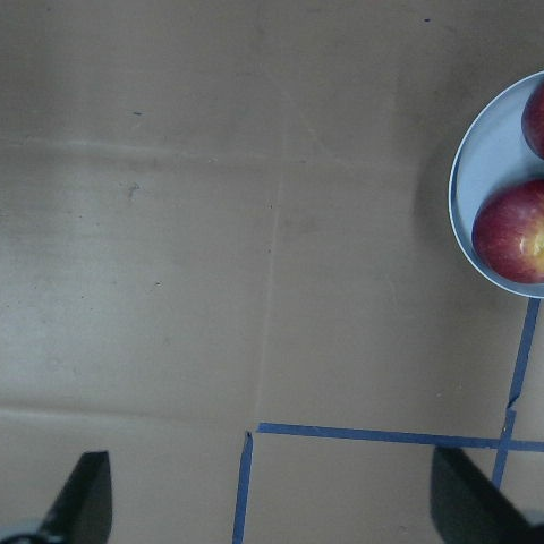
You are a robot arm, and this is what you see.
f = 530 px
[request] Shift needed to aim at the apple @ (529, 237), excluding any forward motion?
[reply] Right: 20.2 cm / up: 6.1 cm.
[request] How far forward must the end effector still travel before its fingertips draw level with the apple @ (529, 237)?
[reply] 22.6 cm.
